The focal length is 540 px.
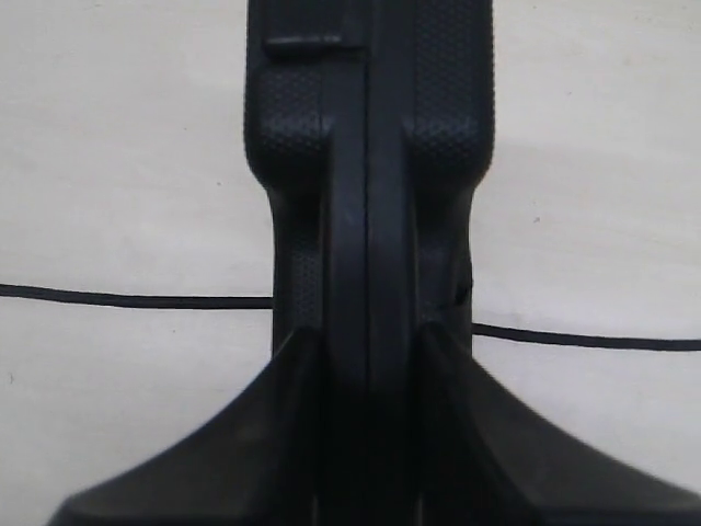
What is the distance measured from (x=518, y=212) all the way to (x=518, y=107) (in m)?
0.068

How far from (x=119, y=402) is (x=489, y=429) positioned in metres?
0.310

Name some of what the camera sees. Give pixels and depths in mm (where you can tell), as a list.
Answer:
- black cord [111, 298]
- textured case [368, 141]: 106 mm

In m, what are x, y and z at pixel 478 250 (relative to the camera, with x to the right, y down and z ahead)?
(0.079, 0.006, 0.332)

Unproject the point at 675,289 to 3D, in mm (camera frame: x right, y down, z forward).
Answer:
(192, 29, 322)

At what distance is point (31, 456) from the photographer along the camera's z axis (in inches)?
12.91

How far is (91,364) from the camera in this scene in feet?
1.098

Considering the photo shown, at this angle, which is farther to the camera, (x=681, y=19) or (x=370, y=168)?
(x=681, y=19)

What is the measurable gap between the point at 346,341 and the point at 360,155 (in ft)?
0.119

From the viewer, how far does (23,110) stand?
1.201ft

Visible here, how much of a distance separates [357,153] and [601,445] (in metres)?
0.282

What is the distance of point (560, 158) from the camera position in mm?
339

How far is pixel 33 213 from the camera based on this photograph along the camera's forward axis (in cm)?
35.3

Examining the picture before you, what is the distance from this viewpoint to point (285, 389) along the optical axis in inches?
3.42

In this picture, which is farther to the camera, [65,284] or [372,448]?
[65,284]

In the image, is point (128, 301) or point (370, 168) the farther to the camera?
point (128, 301)

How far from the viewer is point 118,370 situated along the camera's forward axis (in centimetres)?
33.3

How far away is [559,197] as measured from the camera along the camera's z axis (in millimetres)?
335
